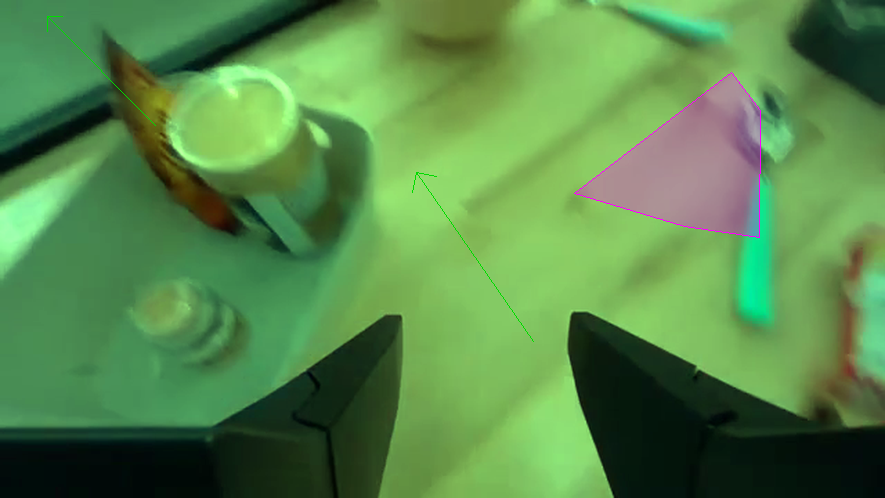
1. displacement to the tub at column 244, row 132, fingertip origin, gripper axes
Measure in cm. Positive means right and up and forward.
(-10.3, +3.8, +11.4)
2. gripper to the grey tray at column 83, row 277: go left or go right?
left
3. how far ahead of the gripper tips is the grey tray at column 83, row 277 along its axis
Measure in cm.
12.7
